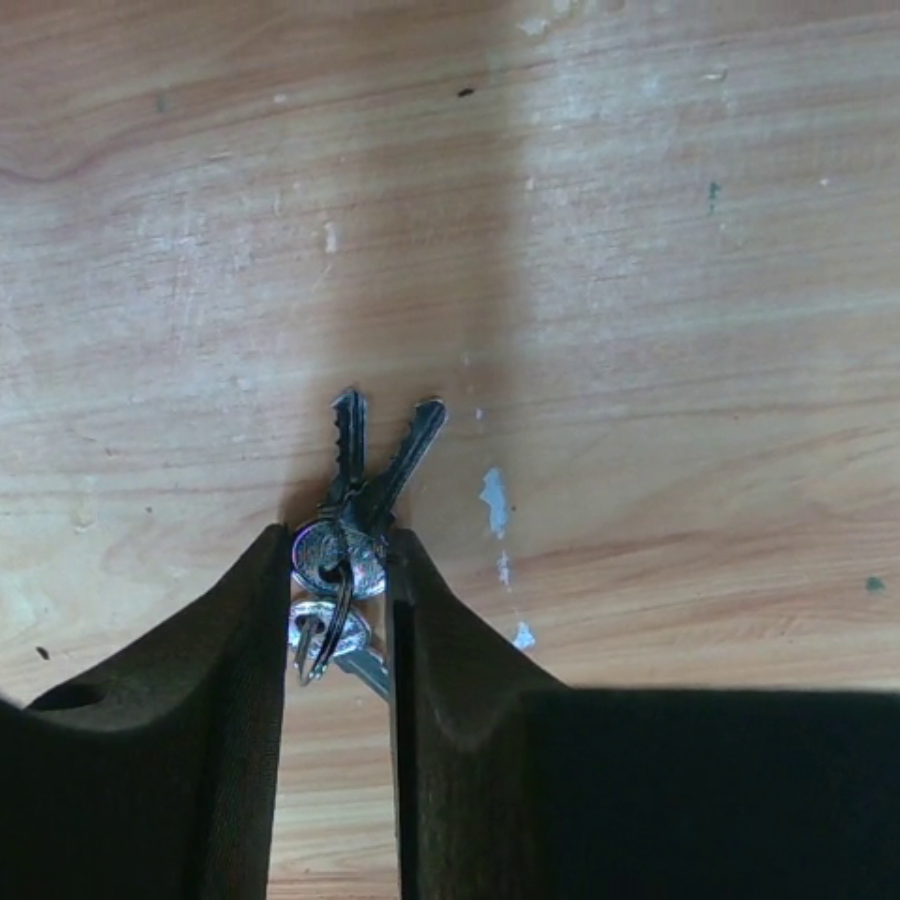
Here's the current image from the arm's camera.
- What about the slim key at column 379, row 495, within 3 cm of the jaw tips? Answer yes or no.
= yes
